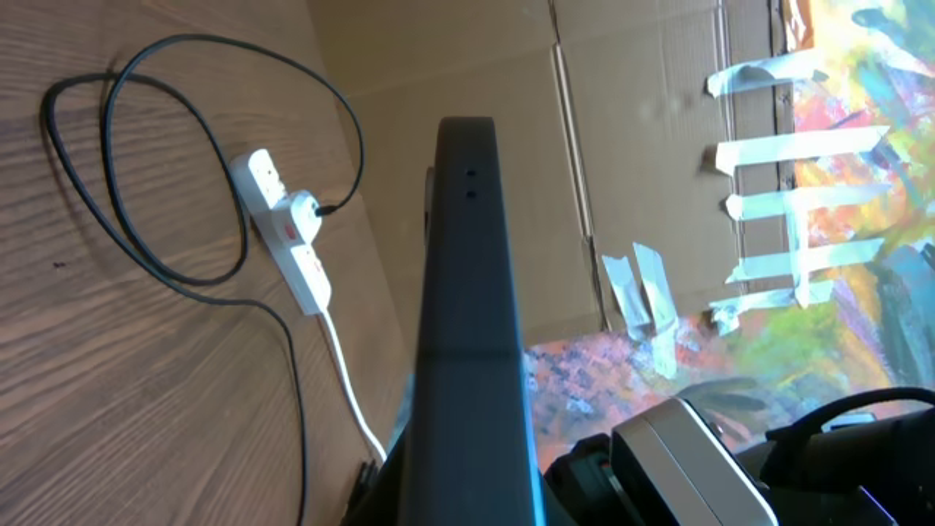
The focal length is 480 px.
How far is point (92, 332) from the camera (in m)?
0.294
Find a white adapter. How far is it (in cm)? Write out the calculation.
Position in the image: (287, 221)
Opposite edges: (266, 242), (315, 216)
Apparent span = √((315 - 266)² + (242 - 216)²) = 55 px
Physical span ≈ 6.2 cm
Distance = focal length · physical span / apparent span = 480 · 6.2 / 55 = 54.1 cm
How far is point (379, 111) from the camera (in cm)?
93.1
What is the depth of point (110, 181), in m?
0.330
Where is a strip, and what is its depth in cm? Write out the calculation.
Position in the image: (823, 143)
Opposite edges: (714, 160), (879, 139)
Apparent span = √((879 - 714)² + (160 - 139)²) = 166 px
Physical span ≈ 33.3 cm
Distance = focal length · physical span / apparent span = 480 · 33.3 / 166 = 96.3 cm
